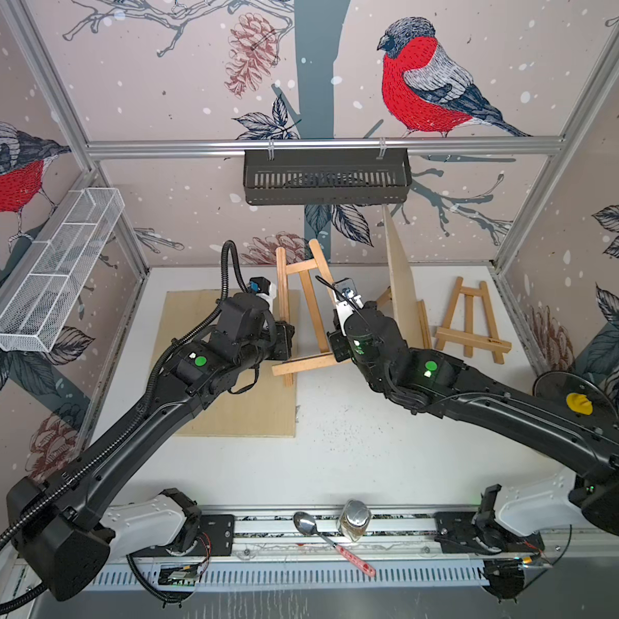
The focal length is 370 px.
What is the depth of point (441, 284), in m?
1.159
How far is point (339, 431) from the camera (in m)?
0.883
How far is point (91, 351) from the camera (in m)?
0.997
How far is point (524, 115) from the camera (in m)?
0.895
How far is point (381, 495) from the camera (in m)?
0.799
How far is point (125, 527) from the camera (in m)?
0.501
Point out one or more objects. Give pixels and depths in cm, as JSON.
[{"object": "white wire mesh basket", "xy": [29, 323], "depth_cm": 70.6}, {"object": "small metal cup", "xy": [355, 519], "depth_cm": 67.0}, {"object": "horizontal aluminium rail", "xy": [382, 149], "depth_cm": 91.7}, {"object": "metal spoon red handle", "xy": [305, 524], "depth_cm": 75.7}, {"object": "black hanging basket", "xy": [277, 177], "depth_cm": 107.8}]
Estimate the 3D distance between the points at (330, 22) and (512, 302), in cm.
94.3
